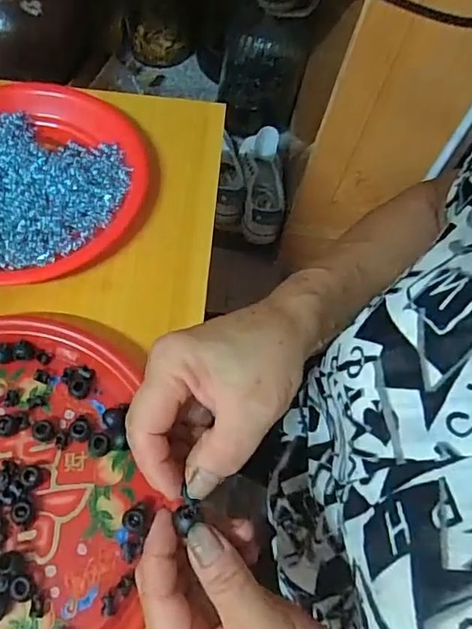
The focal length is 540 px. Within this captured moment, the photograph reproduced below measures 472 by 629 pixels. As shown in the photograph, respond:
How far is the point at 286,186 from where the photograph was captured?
1.094 metres

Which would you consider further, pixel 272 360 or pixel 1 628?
pixel 1 628

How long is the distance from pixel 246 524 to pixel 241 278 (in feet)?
2.768

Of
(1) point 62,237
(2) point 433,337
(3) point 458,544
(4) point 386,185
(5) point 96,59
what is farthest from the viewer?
(5) point 96,59

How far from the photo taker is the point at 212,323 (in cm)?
27.4

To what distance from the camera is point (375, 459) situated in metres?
0.264

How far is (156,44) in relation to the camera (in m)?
1.256

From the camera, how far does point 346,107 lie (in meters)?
0.761

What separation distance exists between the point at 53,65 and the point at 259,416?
3.710 feet

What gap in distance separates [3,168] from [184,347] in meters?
0.302

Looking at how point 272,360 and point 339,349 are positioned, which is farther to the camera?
point 339,349

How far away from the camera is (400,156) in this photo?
2.794 ft

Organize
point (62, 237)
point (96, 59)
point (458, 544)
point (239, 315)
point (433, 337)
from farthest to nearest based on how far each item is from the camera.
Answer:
point (96, 59) > point (62, 237) > point (239, 315) > point (433, 337) > point (458, 544)

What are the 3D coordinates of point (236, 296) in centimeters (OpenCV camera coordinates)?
(-0.6, -4.0, 110.5)

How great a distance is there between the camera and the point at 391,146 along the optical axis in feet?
2.735

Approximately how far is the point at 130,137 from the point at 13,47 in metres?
0.730

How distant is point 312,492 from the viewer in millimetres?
376

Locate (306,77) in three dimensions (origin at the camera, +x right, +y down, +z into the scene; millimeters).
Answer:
(126, -455, 1048)

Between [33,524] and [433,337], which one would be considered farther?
[33,524]

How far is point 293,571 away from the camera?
35.9 centimetres

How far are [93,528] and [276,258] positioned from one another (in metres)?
0.803

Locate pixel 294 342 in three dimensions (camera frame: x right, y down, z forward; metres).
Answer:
(0.026, 0.013, 0.272)

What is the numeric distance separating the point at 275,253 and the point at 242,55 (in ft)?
1.273
